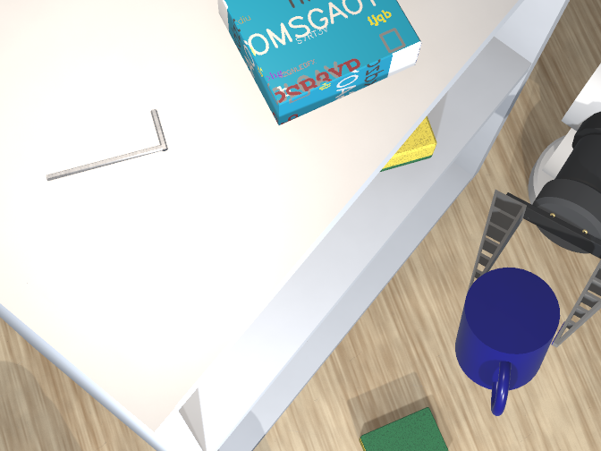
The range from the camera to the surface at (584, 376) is one hundred twenty-one centimetres.
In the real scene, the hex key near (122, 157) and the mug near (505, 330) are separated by forty-two centimetres, point to point.
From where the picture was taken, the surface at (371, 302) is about one hundred twenty-one centimetres away.
